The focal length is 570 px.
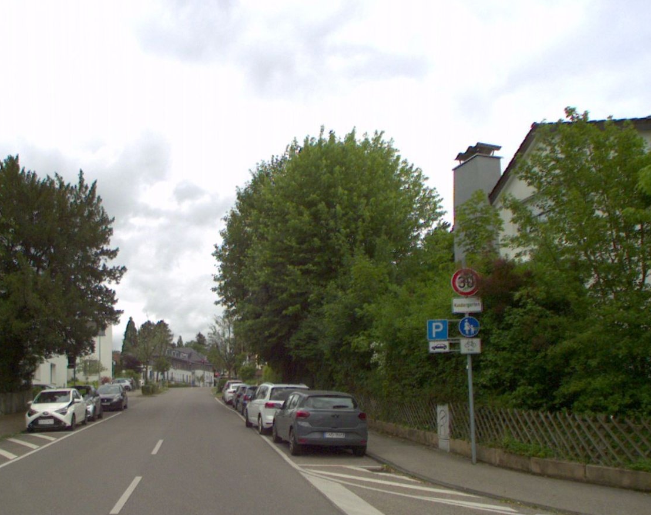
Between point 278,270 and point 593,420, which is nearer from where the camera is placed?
point 593,420

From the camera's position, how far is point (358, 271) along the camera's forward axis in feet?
68.4

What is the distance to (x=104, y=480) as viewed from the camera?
339 inches

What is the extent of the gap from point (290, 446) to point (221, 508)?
766cm

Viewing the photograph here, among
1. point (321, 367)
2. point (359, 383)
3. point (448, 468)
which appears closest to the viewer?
point (448, 468)

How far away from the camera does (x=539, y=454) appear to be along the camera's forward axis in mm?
10861

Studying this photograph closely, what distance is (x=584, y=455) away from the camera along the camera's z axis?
33.8 ft

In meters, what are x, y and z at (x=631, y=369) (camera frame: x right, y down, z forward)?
(5.28, 2.09, 11.51)

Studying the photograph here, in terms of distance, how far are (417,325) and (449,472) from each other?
5.26 meters

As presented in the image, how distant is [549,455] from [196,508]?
6.76 meters

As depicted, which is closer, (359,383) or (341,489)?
(341,489)

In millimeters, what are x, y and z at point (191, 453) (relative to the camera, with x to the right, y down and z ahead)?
(-3040, 4363, 12322)

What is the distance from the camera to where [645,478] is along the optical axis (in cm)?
947

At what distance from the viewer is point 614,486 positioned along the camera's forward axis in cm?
972

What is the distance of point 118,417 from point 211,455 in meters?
13.8

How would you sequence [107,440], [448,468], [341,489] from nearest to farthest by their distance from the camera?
1. [341,489]
2. [448,468]
3. [107,440]

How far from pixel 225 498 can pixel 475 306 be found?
733cm

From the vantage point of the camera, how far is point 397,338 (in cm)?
1646

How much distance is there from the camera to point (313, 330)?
27.6 meters

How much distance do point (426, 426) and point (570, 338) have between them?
5.09 m

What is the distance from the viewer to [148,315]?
5297cm

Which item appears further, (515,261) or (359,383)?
(359,383)

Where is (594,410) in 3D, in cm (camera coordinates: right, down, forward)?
(506, 301, 1219)
